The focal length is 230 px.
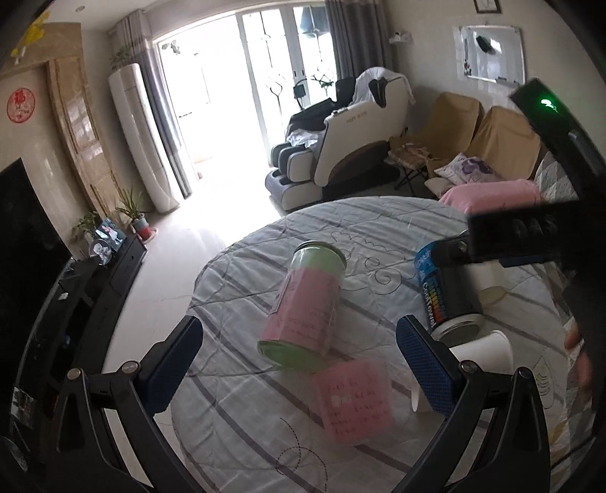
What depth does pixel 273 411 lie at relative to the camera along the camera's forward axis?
18.5cm

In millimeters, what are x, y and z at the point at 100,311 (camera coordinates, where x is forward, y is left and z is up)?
(1032, 1229, -383)

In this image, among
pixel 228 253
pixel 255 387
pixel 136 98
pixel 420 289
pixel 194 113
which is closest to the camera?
pixel 255 387

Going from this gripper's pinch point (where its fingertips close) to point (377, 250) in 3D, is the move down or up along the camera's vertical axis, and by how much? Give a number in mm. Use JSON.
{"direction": "up", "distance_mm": 33}

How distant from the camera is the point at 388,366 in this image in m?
0.203

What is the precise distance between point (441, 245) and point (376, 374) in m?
0.108

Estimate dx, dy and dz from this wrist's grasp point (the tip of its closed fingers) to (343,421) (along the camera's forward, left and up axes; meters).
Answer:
(0.004, -0.033, -0.090)

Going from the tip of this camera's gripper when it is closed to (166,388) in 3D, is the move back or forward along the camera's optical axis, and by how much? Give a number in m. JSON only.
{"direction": "back", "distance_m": 0.065}

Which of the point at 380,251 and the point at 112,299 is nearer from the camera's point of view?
the point at 380,251

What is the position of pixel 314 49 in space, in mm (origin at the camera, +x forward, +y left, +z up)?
(1910, -186, 2258)

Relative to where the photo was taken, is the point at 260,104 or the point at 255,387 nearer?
the point at 255,387

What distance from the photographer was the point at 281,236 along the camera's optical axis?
39.1 cm

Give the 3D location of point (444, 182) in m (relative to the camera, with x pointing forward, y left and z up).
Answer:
(1.097, -0.836, 0.379)

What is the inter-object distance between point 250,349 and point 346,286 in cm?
14.1

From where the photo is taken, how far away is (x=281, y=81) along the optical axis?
7.015ft

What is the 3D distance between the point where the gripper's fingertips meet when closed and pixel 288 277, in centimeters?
11.2

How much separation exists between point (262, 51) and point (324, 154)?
1680 mm

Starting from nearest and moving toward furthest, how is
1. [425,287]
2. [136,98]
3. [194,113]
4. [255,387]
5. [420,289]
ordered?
[255,387], [425,287], [420,289], [136,98], [194,113]

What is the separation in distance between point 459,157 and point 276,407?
1587 mm

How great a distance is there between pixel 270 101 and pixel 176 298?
7.446 feet

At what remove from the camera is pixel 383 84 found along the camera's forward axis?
1.385 metres

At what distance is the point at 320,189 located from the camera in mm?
1779

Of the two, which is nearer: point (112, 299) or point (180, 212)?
point (112, 299)

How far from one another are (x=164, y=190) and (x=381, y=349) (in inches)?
101.63

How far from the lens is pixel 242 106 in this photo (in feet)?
8.161

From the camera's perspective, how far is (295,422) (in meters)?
0.175

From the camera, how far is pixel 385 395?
146 mm
